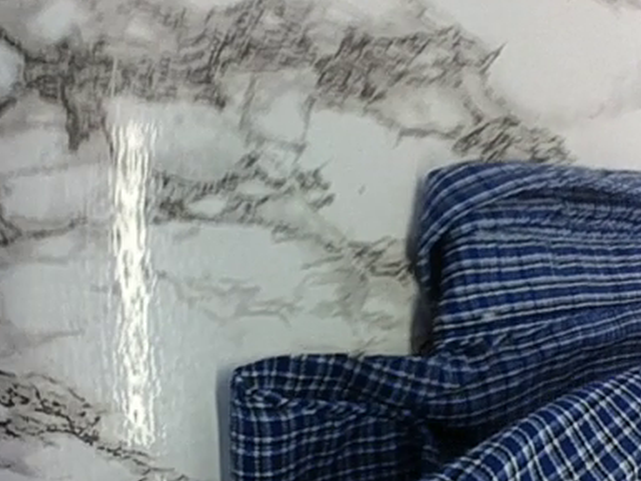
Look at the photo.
I want to know how far the surface at column 247, row 288 is from the surface at column 94, row 440.
Options: 0.056 m | 0.092 m
Answer: 0.056 m
What distance is the surface at column 94, row 440 from the camera at?
Options: 0.124 m | 0.078 m | 0.049 m
Answer: 0.124 m
How far is the surface at column 495, row 480 from where the picture was taken?
Options: 0.105 m | 0.221 m
Answer: 0.105 m
Which of the surface at column 247, row 288 and the surface at column 472, row 223 is the camera farther from?
Options: the surface at column 247, row 288 | the surface at column 472, row 223
Answer: the surface at column 472, row 223
Would you say the surface at column 571, row 15 or the surface at column 183, row 47 is farther from the camera?
Options: the surface at column 571, row 15 | the surface at column 183, row 47
Answer: the surface at column 571, row 15
Given 0.07 m, is the surface at column 42, row 318 nearer the camera than that?
Options: No | Yes
Answer: No
